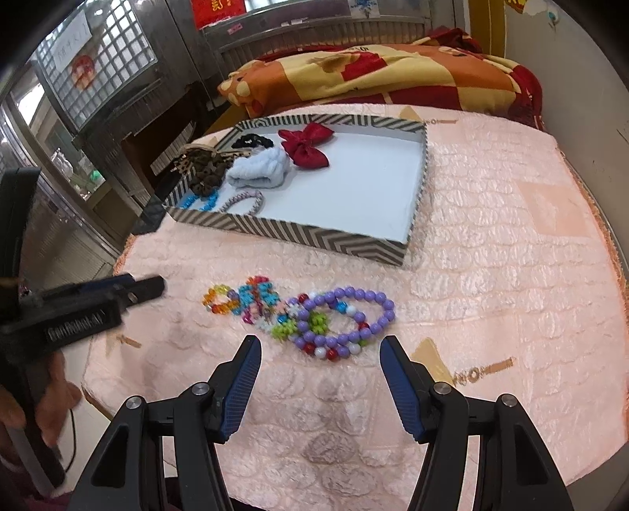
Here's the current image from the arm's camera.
<question>If I'm looking through this camera, how far away is the tray at <290, 231>?</question>
<answer>The depth of the tray at <290, 231> is 22.3 centimeters.</answer>
<question>please estimate depth for the point at <493, 331></question>
<answer>The range from the camera to the point at <493, 331> is 16.4 centimeters.</answer>
<question>Is it the point at <217, 438> or the point at <278, 122> that's closer to the camera?</question>
<answer>Between the point at <217, 438> and the point at <278, 122>, the one more in the foreground is the point at <217, 438>.</answer>
<question>please estimate depth for the point at <238, 399></question>
<answer>Judging by eye, the point at <238, 399> is 8.1 centimeters from the camera.</answer>
<question>If I'm looking through this camera, how far away is the point at <192, 159>?</question>
<answer>Measured from the camera, the point at <192, 159> is 31.9 centimeters away.</answer>
<question>Tell me how far it is between the point at <493, 331> and the tray at <290, 231>.</question>
<answer>The estimated distance from the tray at <290, 231> to the point at <493, 331> is 20.6 centimeters.</answer>
